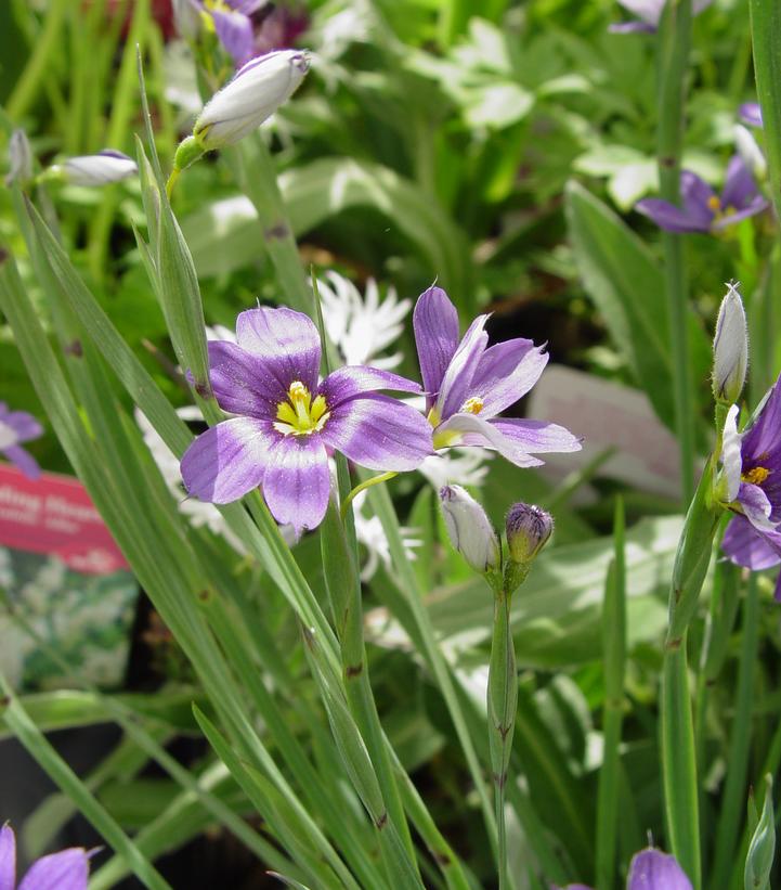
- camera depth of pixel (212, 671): 22.2 centimeters.
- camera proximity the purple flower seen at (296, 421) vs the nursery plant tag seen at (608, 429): The purple flower.
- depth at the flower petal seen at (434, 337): 19.0 centimeters.
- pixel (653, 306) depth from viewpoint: 38.0 centimeters.
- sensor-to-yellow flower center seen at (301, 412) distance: 19.1 centimeters.
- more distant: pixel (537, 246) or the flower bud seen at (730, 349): Pixel (537, 246).
